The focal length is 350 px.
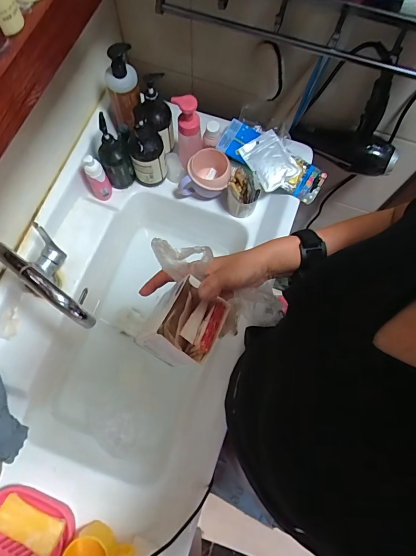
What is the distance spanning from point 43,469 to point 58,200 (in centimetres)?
50.8

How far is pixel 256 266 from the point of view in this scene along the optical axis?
0.435 metres

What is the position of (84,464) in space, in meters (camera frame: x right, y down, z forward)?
(-0.231, 0.347, 0.653)

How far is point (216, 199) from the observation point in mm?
790

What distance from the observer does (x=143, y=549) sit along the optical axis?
0.581 meters

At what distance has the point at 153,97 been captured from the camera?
695 millimetres

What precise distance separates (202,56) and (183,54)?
197 millimetres

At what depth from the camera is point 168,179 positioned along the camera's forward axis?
2.707 ft

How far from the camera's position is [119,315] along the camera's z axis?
2.702 ft

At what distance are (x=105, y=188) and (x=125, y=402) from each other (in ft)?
1.500

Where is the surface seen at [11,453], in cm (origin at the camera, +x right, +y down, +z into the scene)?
(-36.1, 32.2, 64.1)

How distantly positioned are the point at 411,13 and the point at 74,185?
0.645 m

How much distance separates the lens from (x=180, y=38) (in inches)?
33.36

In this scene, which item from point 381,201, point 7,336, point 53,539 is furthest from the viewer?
point 381,201

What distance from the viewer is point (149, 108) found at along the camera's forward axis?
703 mm

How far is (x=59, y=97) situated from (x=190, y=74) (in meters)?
0.311

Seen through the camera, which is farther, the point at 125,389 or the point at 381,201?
the point at 381,201

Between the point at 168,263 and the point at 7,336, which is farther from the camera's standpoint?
the point at 7,336

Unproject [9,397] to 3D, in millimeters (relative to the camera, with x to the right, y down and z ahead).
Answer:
(-382, 229, 672)

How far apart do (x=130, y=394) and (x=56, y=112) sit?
0.602 meters

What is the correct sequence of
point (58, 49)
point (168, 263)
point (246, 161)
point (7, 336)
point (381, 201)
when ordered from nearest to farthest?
point (168, 263)
point (58, 49)
point (7, 336)
point (246, 161)
point (381, 201)

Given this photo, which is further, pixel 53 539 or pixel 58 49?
pixel 53 539

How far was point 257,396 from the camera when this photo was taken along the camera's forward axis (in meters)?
0.515
